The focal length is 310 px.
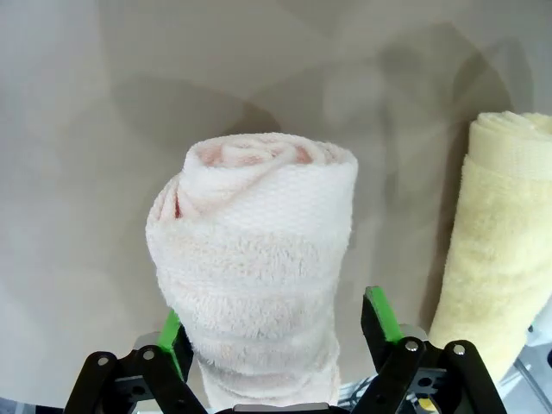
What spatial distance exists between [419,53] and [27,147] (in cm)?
19.5

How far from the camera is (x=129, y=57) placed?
10.8 cm

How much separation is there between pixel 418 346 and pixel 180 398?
7.9 cm

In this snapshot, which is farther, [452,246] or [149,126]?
[452,246]

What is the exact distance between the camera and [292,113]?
133mm

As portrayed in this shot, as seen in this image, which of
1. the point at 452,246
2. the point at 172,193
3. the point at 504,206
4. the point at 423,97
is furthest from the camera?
the point at 452,246

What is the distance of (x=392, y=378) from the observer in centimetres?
8.0

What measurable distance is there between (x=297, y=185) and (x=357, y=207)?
0.087m

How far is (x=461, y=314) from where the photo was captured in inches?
6.38

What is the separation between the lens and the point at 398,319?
21.5 centimetres

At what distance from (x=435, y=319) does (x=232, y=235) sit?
0.622 ft

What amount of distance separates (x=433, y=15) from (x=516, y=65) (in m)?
0.073

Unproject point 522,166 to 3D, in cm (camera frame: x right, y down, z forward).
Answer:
(10.8, -2.0, 10.5)

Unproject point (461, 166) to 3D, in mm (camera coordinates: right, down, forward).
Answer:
(111, -27, 162)

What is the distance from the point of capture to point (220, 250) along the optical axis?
0.279 ft

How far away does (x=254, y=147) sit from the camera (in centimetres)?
10.3

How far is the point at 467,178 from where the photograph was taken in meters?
0.143

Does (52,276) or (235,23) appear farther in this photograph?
(52,276)

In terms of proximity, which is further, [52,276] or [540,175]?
[52,276]

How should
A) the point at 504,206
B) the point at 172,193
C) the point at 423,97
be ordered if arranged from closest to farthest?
1. the point at 172,193
2. the point at 504,206
3. the point at 423,97

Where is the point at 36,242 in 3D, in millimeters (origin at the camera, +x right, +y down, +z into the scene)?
(-132, 17, 137)

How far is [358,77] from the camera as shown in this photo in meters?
0.130

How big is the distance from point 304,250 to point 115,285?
12.5cm
